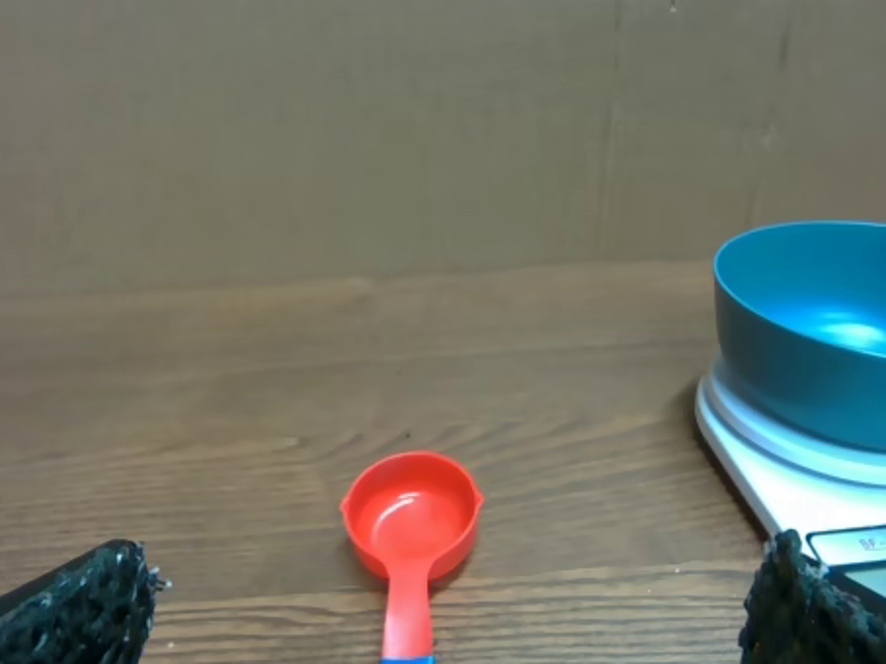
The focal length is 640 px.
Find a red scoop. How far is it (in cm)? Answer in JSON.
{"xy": [412, 500], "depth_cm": 32.6}
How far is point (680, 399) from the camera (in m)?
0.415
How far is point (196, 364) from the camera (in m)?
0.485
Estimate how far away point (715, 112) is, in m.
0.553
